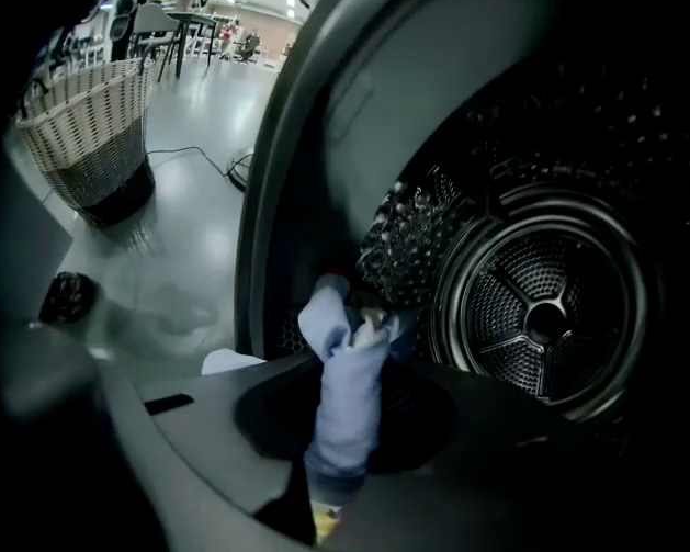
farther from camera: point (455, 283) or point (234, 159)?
point (234, 159)

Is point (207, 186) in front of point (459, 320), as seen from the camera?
No.

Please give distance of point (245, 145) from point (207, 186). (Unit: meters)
0.386

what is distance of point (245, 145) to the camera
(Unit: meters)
0.657

